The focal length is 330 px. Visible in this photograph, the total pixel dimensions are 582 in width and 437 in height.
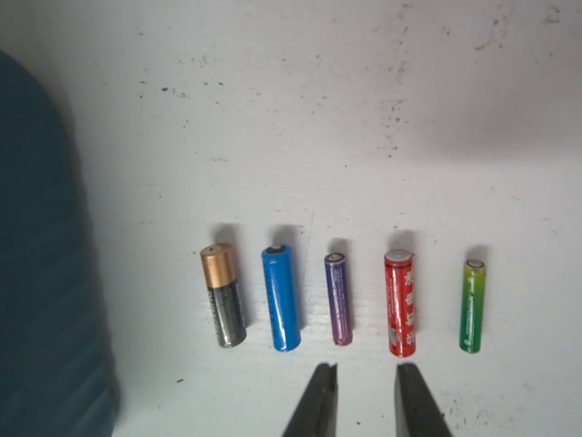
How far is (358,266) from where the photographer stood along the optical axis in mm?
160

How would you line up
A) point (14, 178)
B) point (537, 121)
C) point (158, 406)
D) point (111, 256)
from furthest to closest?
point (158, 406)
point (111, 256)
point (14, 178)
point (537, 121)

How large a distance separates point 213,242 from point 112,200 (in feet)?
0.173

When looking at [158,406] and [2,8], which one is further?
[158,406]

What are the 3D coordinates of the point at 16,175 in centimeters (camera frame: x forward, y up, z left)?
(15.2, 1.6, 10.4)

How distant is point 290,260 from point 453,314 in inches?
3.33

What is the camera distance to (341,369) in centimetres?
18.1

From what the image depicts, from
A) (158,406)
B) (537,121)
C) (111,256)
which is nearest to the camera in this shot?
(537,121)

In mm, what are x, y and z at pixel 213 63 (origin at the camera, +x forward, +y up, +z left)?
(148, 63, 32)

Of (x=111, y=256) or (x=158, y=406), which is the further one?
(x=158, y=406)

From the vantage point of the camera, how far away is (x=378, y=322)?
0.166m

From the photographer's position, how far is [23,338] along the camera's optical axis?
0.515ft

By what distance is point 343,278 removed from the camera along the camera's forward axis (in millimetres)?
156

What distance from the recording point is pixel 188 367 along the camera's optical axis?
20.5 cm

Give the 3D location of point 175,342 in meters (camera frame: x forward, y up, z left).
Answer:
(0.201, -0.062, 0.060)

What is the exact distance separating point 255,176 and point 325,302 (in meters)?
0.068

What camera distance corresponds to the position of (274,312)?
165 millimetres

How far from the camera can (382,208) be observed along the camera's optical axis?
0.484ft

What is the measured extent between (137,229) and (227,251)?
0.050 metres

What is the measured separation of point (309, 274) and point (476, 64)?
0.385 feet

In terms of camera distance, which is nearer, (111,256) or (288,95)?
(288,95)

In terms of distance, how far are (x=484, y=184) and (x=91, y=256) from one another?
19.9 cm

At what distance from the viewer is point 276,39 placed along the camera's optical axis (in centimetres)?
13.8
